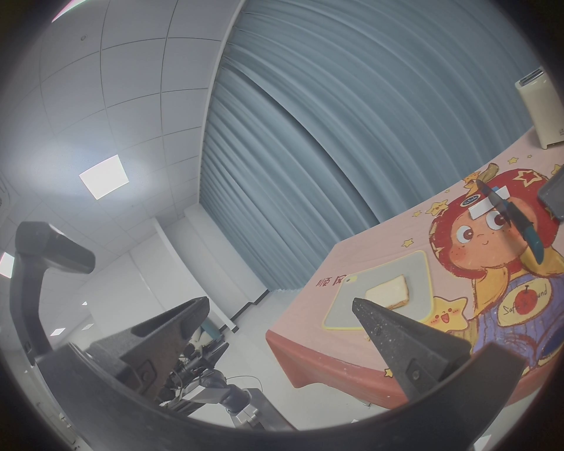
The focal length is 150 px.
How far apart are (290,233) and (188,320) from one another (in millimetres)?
1807

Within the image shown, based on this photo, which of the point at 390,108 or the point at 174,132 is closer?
the point at 390,108

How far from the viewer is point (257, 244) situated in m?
2.602

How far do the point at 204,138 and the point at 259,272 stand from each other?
2796 millimetres

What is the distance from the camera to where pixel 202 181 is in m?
2.834

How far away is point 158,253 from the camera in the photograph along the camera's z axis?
9.310 ft

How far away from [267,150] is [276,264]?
1781mm

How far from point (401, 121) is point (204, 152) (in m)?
2.650

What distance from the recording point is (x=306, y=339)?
32.5 cm

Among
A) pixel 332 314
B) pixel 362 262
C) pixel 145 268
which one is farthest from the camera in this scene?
pixel 145 268

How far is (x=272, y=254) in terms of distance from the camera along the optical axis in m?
2.437

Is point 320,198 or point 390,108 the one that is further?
point 320,198

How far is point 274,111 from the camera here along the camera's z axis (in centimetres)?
111.4

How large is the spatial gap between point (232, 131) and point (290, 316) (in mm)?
1897

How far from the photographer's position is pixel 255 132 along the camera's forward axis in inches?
55.11

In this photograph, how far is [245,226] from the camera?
2.548 m

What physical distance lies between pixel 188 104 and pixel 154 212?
2.252 metres

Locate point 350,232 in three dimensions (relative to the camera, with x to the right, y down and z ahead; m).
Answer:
(0.598, 0.058, 1.268)

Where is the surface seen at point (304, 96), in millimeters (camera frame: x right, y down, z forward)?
(169, -968, 926)

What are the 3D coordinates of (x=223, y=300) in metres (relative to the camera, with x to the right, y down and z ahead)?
(-1.389, 1.753, 3.245)

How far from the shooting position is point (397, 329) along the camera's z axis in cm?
5.2

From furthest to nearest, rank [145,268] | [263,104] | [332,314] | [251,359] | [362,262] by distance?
[145,268], [251,359], [263,104], [362,262], [332,314]

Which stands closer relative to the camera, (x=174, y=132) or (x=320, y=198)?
(x=320, y=198)
